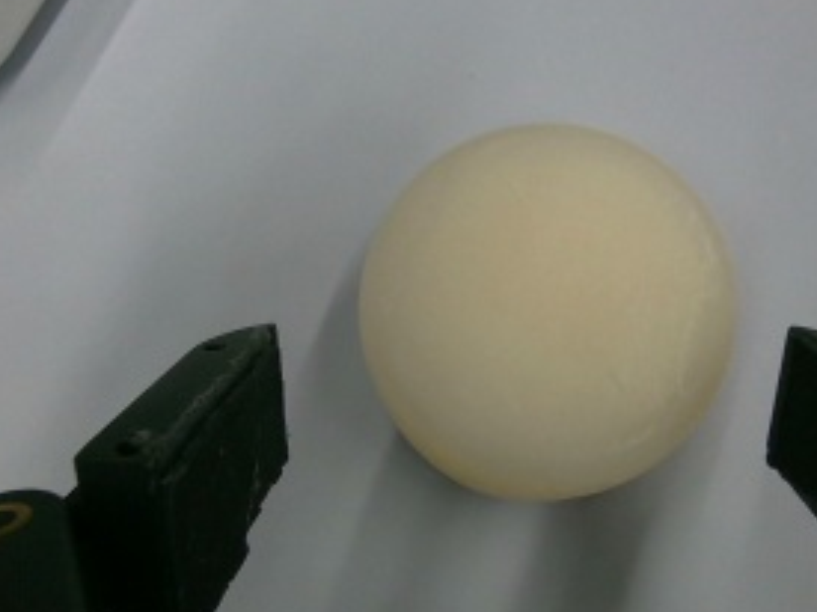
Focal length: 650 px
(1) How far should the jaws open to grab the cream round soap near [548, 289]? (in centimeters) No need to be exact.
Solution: Around 7 centimeters across.
